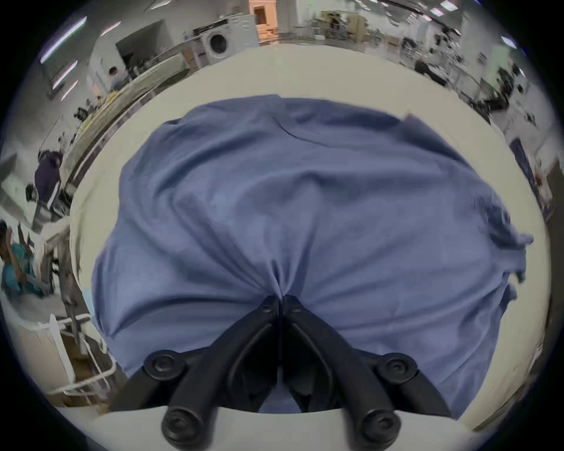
Operator: Which has the lower depth value, point (414,213) or point (187,136)?
Robot: The nearer one is point (414,213).
Operator: Which of point (221,178) and point (229,334) is the camera farther from?
Robot: Point (221,178) is farther.
Operator: Point (220,220) is how far from the camera? Use mm.
Robot: I'd estimate 120 millimeters.
Operator: Find the depth of point (295,268). Use mm.
Robot: Estimated at 112 millimeters.
Operator: what depth is point (275,104) at
Use mm.
Robot: Depth: 160 millimeters.
Operator: What is the Euclidean distance between point (187,136) and point (414,213)? Use mm.
Robot: It comes to 247 millimeters.
Operator: how far point (295,268) from point (221,178)
Use mm.
Robot: They're about 98 millimeters apart.
